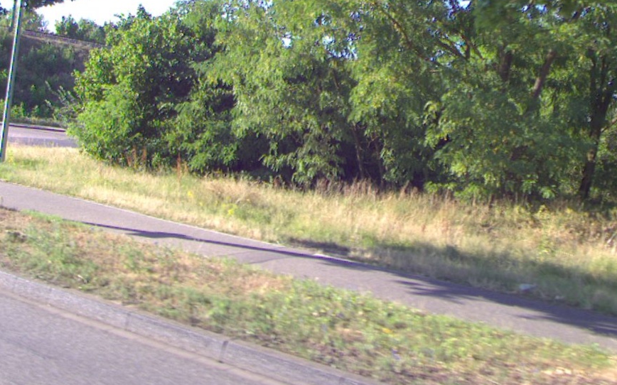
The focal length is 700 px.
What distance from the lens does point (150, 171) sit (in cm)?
2086

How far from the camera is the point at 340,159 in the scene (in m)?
18.9

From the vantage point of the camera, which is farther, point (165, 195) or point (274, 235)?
point (165, 195)

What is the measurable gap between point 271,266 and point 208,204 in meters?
5.57

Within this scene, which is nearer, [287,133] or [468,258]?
[468,258]

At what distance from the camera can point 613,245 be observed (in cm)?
1357

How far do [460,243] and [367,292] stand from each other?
4.77 meters

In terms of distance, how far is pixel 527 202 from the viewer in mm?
15958

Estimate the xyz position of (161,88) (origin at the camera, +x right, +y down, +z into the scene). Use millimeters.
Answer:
(-4507, -3062, 21125)

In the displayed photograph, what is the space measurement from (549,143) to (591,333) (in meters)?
6.92

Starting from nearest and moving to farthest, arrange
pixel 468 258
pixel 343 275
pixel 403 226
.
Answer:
pixel 343 275 → pixel 468 258 → pixel 403 226

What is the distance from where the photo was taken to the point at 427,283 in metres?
8.82

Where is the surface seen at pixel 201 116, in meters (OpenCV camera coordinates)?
(-3.14, -2.14, 20.38)

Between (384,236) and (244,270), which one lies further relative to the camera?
(384,236)

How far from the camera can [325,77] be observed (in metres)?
20.2

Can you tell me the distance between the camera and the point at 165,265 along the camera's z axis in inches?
297

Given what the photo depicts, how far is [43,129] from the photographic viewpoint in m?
41.7

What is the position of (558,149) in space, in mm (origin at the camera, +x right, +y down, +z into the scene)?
(4998, -839, 14232)

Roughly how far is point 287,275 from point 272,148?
11423 mm

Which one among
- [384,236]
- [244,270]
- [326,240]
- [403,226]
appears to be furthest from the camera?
[403,226]

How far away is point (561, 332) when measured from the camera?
7.16 meters

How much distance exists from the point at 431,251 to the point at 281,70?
6981 millimetres

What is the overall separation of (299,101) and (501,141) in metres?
5.10
